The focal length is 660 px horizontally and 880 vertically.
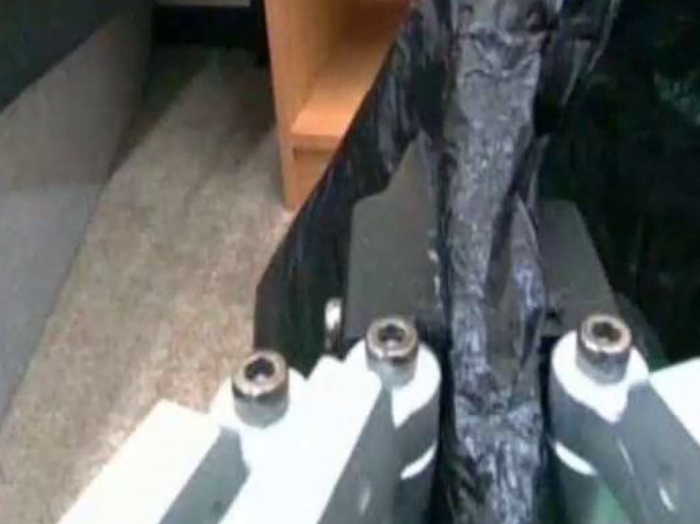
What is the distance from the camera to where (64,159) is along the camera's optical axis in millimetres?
616

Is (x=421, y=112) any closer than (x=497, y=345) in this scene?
No

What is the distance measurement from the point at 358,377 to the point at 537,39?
56 mm

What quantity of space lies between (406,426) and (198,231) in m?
0.621

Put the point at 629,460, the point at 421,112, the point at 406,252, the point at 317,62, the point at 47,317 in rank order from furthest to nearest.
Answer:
1. the point at 317,62
2. the point at 47,317
3. the point at 421,112
4. the point at 406,252
5. the point at 629,460

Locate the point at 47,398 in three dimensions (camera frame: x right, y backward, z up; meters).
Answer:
(-0.237, -0.542, -0.079)

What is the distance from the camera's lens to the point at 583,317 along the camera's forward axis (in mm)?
95

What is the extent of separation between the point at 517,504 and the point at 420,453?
1.4cm

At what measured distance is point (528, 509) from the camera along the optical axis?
8.7cm

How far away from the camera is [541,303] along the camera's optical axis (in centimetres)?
9.5

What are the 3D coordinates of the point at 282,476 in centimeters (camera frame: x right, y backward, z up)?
(-0.7, -7.4, -1.7)

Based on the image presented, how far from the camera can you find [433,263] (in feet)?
0.338

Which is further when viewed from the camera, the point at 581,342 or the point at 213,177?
the point at 213,177

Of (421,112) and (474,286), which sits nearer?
(474,286)

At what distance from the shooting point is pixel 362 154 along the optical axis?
151 mm

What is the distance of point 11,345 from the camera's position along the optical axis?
1.734 ft

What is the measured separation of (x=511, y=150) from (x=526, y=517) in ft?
0.137

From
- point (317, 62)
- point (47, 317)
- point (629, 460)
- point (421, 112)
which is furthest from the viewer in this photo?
point (317, 62)

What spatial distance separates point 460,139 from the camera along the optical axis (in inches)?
4.15

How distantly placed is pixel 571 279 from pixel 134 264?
0.604 metres

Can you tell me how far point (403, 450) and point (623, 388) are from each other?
2.9 cm

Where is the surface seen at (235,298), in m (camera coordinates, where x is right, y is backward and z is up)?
(-0.102, -0.609, -0.023)

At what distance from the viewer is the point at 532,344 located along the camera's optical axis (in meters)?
0.093
